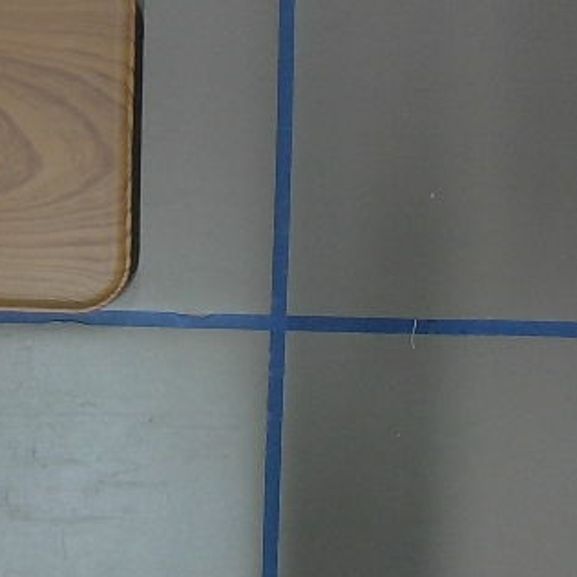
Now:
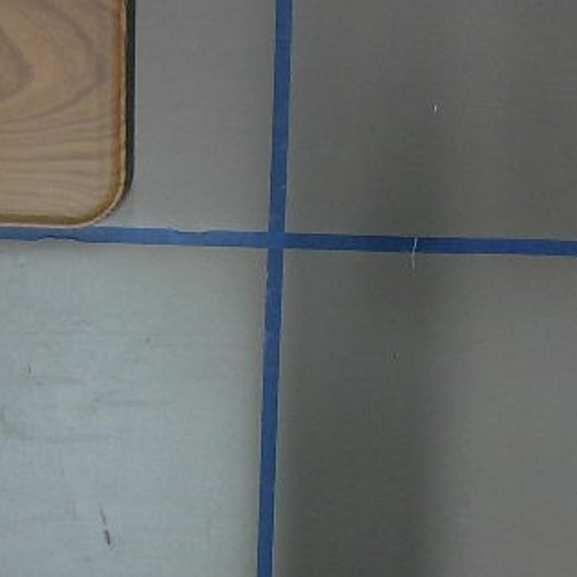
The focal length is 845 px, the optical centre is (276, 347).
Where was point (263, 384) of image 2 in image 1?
[266, 464]
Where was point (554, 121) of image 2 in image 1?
[549, 207]
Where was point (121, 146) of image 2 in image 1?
[127, 233]
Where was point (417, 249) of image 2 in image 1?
[417, 331]
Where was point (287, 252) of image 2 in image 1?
[289, 334]
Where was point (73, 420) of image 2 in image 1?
[77, 502]
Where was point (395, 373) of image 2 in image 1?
[397, 453]
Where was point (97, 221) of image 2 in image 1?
[103, 305]
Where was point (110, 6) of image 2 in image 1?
[117, 99]
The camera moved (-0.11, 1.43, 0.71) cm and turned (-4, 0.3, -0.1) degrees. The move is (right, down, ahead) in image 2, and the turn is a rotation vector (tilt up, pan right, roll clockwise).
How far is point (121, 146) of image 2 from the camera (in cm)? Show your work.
Match in image 1: (127, 233)
Lens distortion: small
Without the rotation = (127, 233) rotated by (4, -0.3, 0.1) degrees = (121, 172)
Parallax in y = 172 − 146 = 26 px
Pixels from centre = 172 − 347 = -175 px
Depth = (focal length × move down − pixels from centre × move ahead) / parallax = (845 × 1.43 − (-175) × 0.71) / 26 = (1208.35 − (-124.25)) / 26 = 1332.6 / 26 = 51.3 cm
